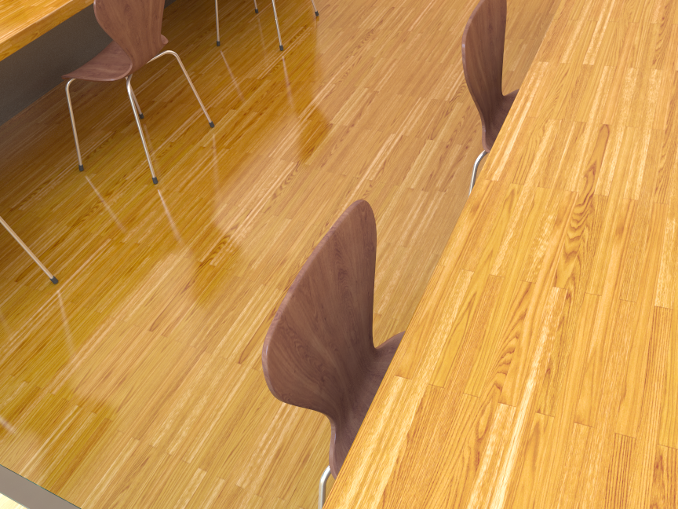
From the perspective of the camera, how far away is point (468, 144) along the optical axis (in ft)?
8.25

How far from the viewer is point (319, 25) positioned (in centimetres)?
350

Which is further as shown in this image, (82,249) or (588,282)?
(82,249)

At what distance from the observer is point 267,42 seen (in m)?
3.43

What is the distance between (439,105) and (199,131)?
3.19 feet

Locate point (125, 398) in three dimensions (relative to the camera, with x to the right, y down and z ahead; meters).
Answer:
(-0.55, 0.38, 1.80)

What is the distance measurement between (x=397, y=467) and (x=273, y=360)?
22 cm

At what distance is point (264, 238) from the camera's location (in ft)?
7.36

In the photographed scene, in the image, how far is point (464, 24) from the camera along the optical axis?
10.8 feet

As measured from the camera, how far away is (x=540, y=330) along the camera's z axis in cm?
102

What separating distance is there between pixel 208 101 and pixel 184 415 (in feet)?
5.50

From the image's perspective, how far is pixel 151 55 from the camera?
247 centimetres

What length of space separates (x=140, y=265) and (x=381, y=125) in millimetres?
1076

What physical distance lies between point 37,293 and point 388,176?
1215 millimetres

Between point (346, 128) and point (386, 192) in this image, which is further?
point (346, 128)

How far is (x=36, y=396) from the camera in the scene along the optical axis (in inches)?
72.3

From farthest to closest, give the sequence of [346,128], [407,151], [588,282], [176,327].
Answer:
[346,128]
[407,151]
[176,327]
[588,282]

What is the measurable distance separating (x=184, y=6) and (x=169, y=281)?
238cm

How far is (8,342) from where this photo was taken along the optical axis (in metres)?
2.01

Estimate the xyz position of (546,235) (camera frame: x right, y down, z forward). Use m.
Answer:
(0.35, -0.03, 1.18)

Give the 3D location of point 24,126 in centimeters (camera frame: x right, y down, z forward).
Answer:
(-139, -57, 304)

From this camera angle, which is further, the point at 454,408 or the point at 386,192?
the point at 386,192

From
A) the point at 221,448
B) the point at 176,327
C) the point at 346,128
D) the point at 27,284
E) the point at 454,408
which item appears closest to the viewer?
the point at 454,408
